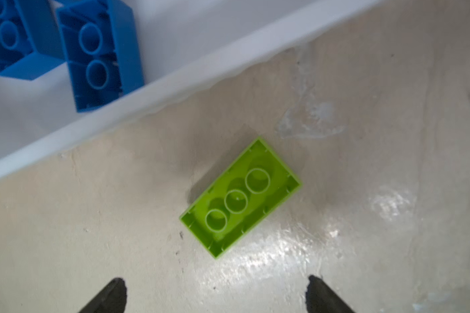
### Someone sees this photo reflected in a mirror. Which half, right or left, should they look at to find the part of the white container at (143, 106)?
Right.

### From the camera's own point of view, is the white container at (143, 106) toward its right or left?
Left.

